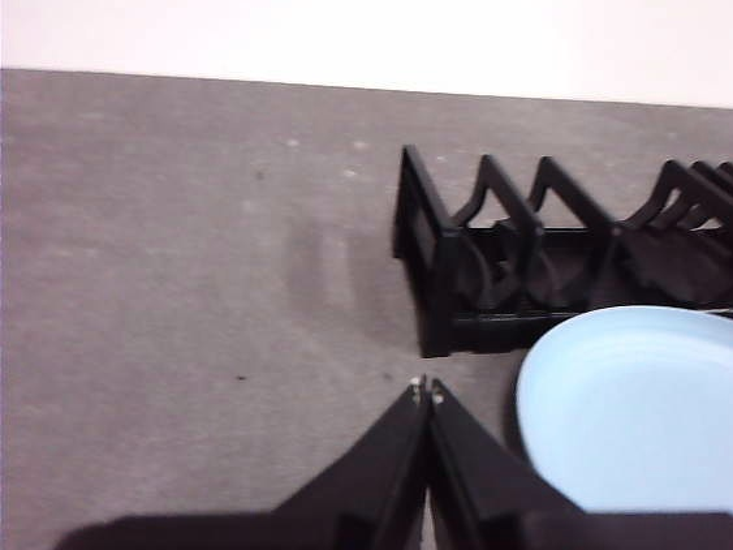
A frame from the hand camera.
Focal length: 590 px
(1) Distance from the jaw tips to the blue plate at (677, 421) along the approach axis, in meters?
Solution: 0.147 meters
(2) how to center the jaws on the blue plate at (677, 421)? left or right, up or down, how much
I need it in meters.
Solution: Right by 0.129 meters, down by 0.104 meters
